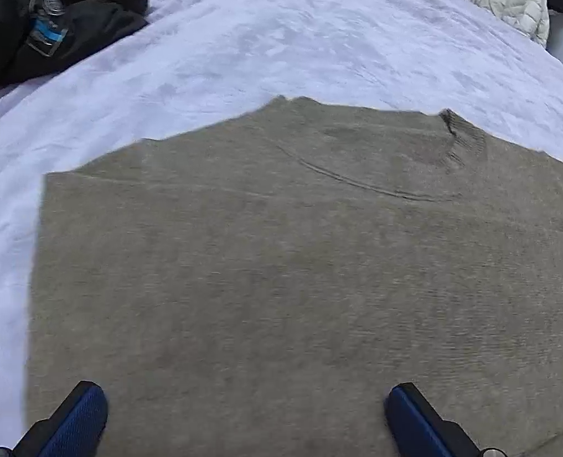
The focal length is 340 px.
In terms of distance from the camera, by what margin does the point at (282, 160) exceed the point at (272, 436)? Reply in plain English.

Roughly 91 mm farther from the camera.

In terms of distance from the camera, by what margin does the point at (97, 130) exceed the point at (527, 253)? Reply in plain English.

Roughly 62 mm farther from the camera.

In terms of distance from the camera, by what margin does the point at (100, 62) exceed the point at (91, 178)? Reply in plain English.

Roughly 148 mm farther from the camera.

